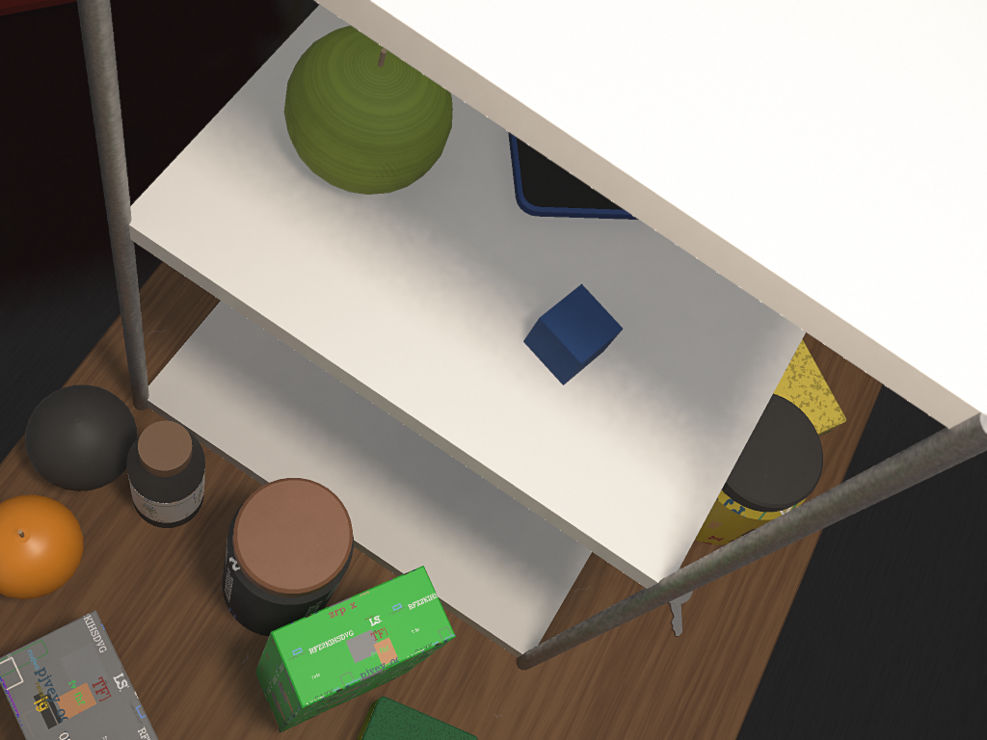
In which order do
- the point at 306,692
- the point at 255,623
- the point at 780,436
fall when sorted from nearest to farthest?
the point at 306,692
the point at 255,623
the point at 780,436

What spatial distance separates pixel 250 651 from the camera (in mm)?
738

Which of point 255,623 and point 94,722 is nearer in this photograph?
point 94,722

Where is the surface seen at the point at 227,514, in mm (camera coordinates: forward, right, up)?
(766, -175, -95)

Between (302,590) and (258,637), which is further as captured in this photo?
(258,637)

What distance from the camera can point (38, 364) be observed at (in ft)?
4.764

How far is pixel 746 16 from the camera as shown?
352 mm

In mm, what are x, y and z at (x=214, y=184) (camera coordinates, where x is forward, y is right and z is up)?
(562, -135, 90)

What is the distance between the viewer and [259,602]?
2.114 feet

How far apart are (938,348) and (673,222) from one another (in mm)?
82

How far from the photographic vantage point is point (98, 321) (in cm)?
149.0

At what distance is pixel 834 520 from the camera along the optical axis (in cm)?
40.0

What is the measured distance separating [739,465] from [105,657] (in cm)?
40.4

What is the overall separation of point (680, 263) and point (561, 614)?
29.5 cm

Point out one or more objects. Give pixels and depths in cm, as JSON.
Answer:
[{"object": "ball", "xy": [80, 437], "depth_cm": 69.7}, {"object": "jar", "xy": [285, 553], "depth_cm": 62.3}]

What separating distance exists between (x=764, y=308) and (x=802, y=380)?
28.6 centimetres

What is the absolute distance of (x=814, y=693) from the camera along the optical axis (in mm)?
1538

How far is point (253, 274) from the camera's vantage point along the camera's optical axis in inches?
21.64
